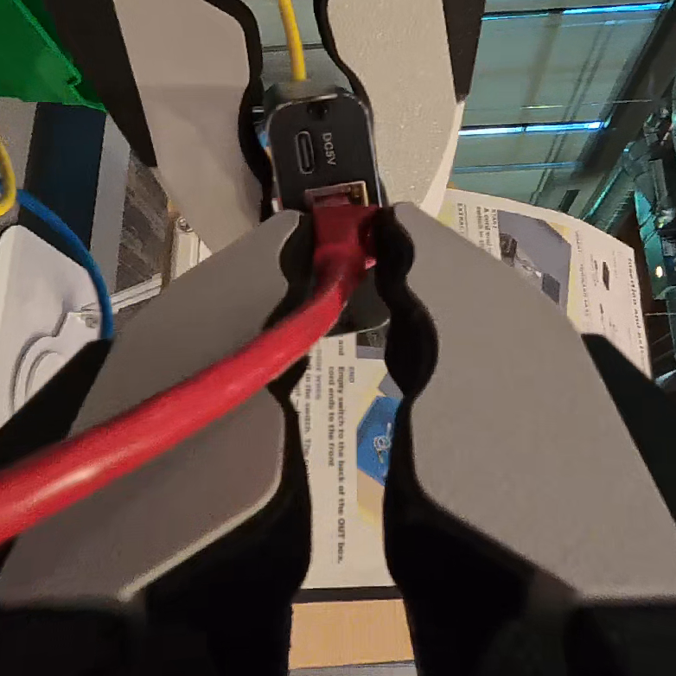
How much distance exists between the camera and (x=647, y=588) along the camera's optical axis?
0.067m

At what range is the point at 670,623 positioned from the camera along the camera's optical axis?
0.212 ft

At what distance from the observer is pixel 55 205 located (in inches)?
22.39

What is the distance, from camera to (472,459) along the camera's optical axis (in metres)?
0.079

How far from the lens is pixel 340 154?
0.143 metres

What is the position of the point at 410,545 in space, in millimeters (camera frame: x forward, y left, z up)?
(75, -8, -21)

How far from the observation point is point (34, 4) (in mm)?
443

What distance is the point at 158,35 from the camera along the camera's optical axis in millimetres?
145

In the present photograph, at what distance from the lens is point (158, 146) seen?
0.518ft

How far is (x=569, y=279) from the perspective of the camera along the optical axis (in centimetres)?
56.9
